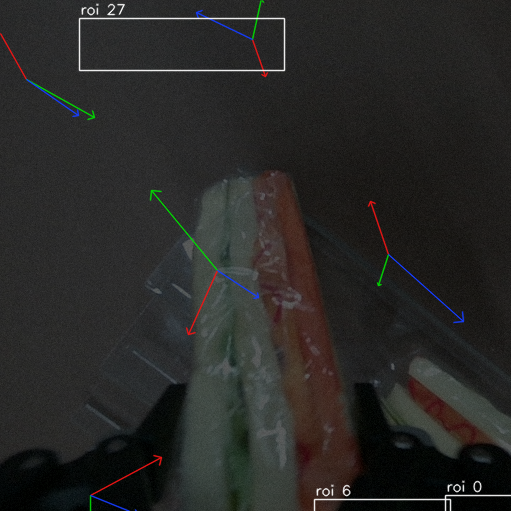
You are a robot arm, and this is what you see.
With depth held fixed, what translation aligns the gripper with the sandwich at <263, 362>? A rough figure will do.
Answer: 0 cm left; 2 cm up
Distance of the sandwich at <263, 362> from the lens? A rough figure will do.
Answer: Around 13 cm
